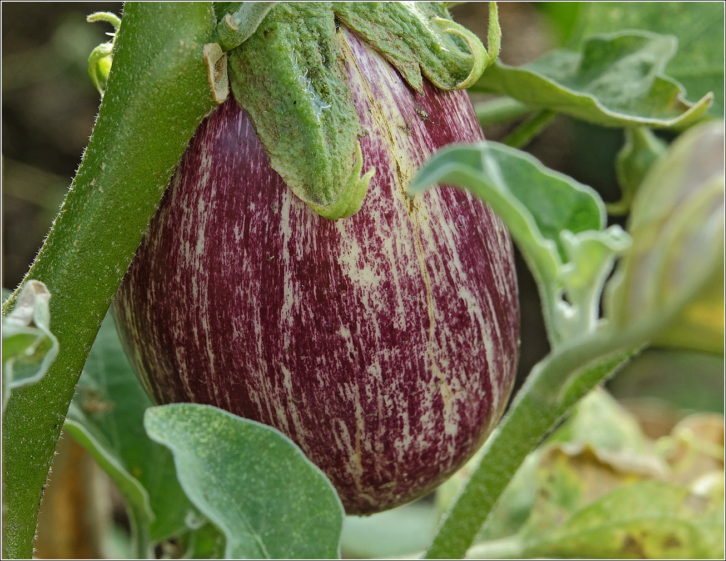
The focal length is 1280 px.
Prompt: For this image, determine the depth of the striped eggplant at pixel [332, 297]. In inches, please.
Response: 11.4

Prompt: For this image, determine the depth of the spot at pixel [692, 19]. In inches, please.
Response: 16.8

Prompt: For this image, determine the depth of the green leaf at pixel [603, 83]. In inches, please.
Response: 13.7

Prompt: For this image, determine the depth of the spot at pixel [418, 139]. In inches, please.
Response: 11.6

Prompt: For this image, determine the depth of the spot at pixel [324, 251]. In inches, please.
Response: 11.4

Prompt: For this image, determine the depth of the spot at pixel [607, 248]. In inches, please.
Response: 10.1

